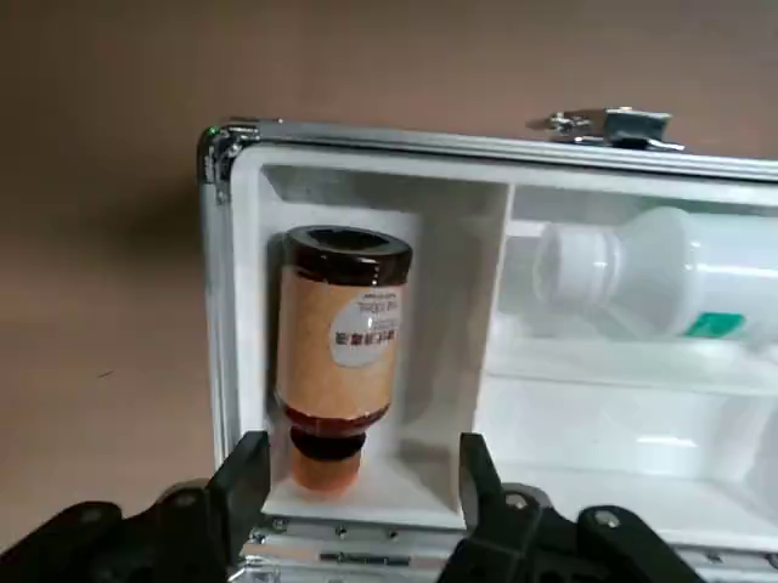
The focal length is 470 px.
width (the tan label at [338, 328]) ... 1.6 in
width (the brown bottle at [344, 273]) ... 1.6 in
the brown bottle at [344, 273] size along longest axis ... 4.0 in
